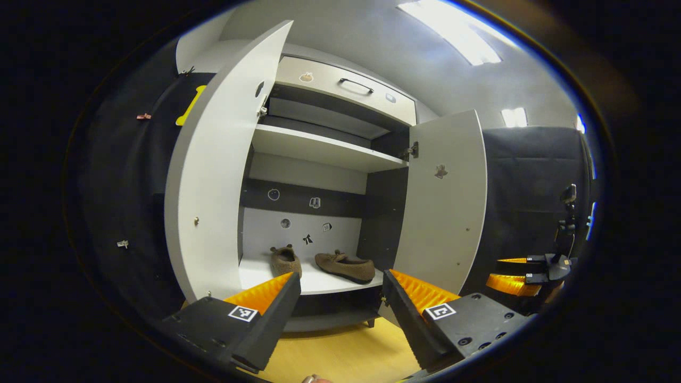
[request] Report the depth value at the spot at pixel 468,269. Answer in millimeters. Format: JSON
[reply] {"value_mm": 270}
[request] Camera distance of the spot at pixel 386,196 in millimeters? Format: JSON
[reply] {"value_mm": 610}
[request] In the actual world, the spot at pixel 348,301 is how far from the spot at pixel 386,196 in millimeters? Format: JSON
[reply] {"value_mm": 520}
